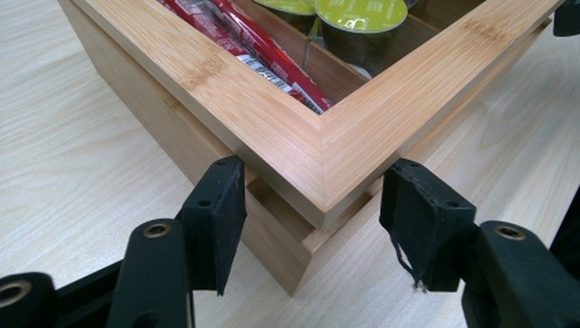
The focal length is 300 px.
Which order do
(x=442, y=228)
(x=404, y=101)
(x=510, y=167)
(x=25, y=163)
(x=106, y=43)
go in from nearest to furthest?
(x=442, y=228), (x=404, y=101), (x=106, y=43), (x=25, y=163), (x=510, y=167)

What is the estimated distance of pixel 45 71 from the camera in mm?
235

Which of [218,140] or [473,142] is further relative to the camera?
[473,142]

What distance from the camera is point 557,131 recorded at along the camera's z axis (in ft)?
0.790

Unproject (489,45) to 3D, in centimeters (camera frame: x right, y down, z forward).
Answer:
(8.3, -4.9, 12.3)

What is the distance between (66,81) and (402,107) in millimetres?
256

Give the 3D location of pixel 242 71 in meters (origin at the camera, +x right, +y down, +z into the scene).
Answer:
(-0.016, -0.031, 0.101)

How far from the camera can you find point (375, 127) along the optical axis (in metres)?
0.089

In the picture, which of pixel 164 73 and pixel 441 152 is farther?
pixel 441 152

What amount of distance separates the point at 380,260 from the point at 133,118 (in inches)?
7.63

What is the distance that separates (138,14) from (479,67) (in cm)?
13.9

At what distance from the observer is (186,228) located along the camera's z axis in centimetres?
7.1

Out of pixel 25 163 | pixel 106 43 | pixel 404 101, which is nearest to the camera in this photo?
pixel 404 101

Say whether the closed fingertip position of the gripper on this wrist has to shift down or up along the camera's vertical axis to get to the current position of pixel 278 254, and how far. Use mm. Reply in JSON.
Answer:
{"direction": "down", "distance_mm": 27}

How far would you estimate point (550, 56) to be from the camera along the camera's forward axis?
30.0 centimetres

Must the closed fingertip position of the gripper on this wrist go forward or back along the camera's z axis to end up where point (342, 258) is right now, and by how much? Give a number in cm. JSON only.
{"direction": "forward", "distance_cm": 5.6}

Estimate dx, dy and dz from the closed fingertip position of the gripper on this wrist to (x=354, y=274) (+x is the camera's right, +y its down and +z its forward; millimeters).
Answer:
(27, 54, 53)

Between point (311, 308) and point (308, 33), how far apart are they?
161mm

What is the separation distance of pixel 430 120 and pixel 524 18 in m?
0.104

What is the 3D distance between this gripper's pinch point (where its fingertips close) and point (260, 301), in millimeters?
80

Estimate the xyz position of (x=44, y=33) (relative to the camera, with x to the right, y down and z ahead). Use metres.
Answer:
(-0.218, -0.116, 0.261)

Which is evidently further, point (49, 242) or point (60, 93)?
point (60, 93)

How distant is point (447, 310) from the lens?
159mm

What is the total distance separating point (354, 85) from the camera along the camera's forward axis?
0.473 feet

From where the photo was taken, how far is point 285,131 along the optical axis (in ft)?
0.285

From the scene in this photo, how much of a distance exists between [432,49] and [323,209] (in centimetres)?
8.4

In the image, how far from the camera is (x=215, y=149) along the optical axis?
102mm
